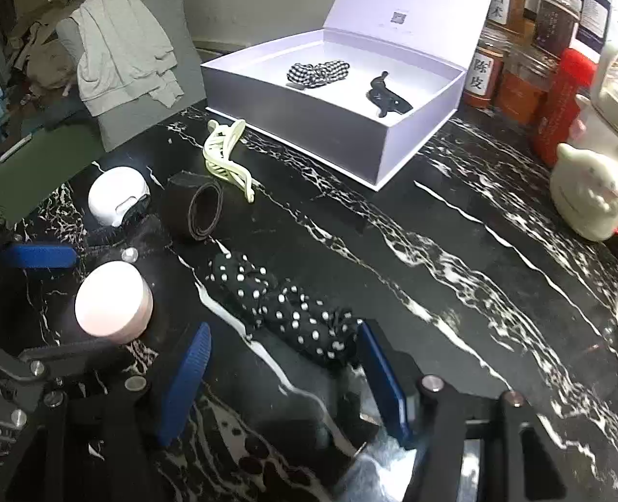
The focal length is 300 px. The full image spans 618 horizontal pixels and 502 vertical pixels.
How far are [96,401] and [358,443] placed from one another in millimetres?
119

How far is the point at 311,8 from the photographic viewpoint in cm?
55.7

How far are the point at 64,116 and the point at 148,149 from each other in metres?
0.747

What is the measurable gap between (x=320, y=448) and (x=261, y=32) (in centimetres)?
95.8

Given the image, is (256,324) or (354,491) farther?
(256,324)

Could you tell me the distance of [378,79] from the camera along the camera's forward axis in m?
0.317

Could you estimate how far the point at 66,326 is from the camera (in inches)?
5.91

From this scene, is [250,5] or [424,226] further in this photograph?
[250,5]

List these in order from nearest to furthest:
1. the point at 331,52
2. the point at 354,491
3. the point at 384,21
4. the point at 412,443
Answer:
1. the point at 412,443
2. the point at 354,491
3. the point at 384,21
4. the point at 331,52

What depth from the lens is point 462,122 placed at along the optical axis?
1.015 ft

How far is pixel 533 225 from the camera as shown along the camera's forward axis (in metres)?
0.214

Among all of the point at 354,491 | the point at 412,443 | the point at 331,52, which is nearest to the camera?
the point at 412,443

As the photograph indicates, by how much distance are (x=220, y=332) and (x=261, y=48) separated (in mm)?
331

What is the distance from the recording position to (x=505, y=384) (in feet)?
0.455

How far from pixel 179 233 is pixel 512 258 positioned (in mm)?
242

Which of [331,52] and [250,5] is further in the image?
[250,5]

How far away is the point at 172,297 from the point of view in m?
0.170

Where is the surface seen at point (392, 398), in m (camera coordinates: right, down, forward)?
(0.025, 0.043, 0.078)

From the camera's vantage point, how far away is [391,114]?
29.9 cm

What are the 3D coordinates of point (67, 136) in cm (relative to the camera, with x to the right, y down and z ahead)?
(-75.6, -36.5, 66.3)

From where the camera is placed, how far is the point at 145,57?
2.143 ft

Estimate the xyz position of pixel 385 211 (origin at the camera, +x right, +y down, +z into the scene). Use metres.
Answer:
(0.057, -0.029, 0.215)

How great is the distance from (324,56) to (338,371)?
17.35 inches
